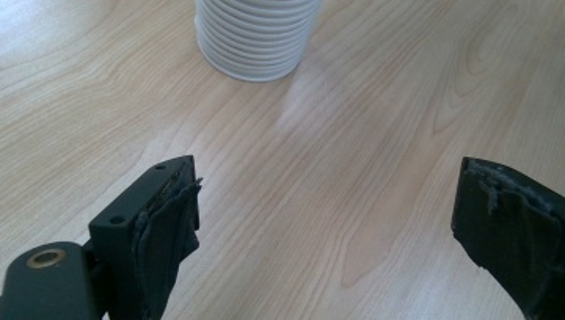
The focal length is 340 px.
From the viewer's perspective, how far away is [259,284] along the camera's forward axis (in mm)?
167

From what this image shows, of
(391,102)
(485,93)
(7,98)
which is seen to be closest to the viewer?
(7,98)

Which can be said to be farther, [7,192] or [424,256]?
[424,256]

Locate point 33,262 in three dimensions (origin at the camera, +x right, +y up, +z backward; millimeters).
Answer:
(-48, -20, -66)

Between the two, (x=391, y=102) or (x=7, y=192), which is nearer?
(x=7, y=192)

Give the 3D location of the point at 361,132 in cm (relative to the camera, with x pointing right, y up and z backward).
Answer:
(5.2, 1.8, -22.2)

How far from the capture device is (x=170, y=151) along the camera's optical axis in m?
0.19

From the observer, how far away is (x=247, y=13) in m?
0.18

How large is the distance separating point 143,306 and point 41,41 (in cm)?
19.7

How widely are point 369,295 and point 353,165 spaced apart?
0.08 meters

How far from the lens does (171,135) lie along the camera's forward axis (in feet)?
0.64

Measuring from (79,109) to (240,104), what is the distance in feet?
0.29

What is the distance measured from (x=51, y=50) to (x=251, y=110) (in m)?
0.12

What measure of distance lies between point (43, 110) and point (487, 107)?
0.29 meters

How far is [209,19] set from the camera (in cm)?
19.3

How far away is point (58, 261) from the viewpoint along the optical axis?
67 millimetres

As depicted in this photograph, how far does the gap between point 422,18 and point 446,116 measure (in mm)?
100

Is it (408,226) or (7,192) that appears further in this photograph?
(408,226)

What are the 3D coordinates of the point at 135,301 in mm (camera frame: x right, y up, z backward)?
(-32, -31, -74)

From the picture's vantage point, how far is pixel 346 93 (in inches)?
9.21

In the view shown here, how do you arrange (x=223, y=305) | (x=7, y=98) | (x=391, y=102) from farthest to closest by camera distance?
(x=391, y=102) > (x=7, y=98) > (x=223, y=305)

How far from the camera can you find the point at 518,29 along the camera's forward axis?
1.022 ft

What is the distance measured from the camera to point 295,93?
225 millimetres
